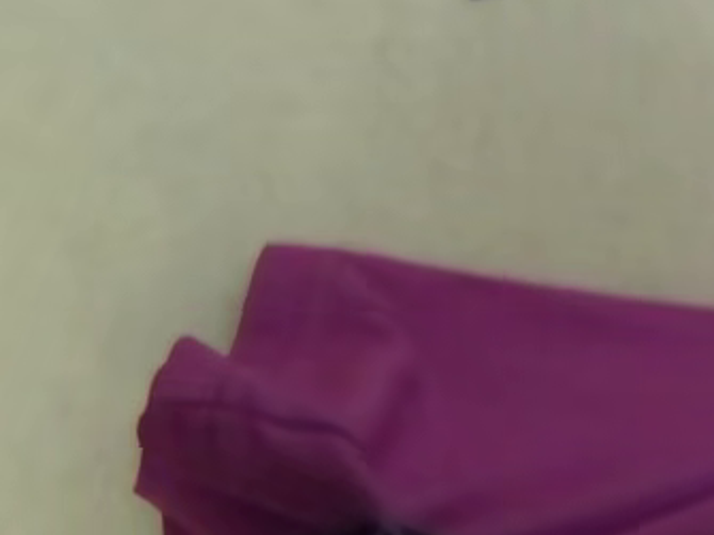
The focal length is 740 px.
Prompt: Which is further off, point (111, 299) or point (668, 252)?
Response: Point (668, 252) is deeper.

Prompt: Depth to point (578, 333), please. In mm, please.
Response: Close to 215 mm.

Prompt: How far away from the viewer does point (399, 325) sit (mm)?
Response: Roughly 205 mm.

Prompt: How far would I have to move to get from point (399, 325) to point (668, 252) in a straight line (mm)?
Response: roughly 104 mm

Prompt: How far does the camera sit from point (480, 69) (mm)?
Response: Maybe 247 mm.

